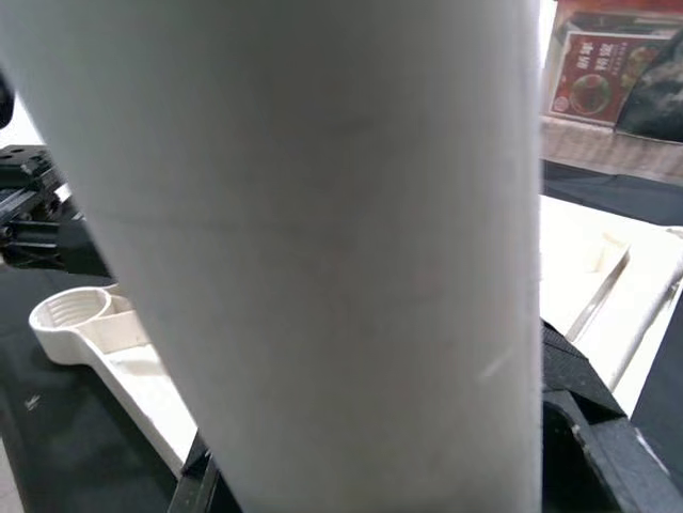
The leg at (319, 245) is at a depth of 2 inches.
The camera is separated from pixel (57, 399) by 11 inches.
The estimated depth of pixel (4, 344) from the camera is 12 inches.
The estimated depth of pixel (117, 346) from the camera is 12 inches.
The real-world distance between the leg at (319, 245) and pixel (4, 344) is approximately 14 inches.
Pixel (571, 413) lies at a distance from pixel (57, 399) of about 12 inches.
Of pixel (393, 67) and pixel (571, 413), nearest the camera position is pixel (393, 67).
